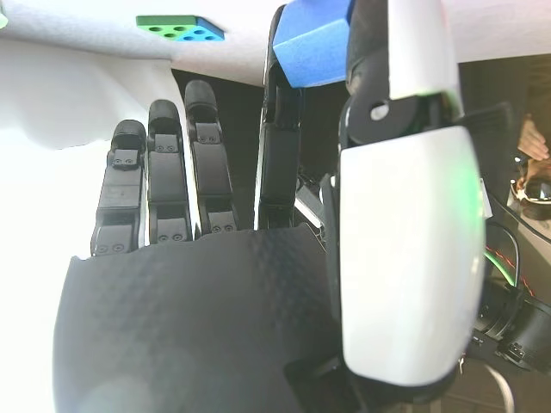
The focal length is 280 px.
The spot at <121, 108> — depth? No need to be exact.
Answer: 0.38 m
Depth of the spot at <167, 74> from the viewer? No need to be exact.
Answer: 0.45 m
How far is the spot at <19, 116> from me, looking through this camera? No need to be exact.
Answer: 0.28 m
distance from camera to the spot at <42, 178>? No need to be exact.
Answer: 0.30 m
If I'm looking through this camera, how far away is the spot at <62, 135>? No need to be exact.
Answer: 0.31 m
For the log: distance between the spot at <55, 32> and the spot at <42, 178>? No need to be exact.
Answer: 0.18 m
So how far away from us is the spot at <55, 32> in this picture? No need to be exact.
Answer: 0.31 m
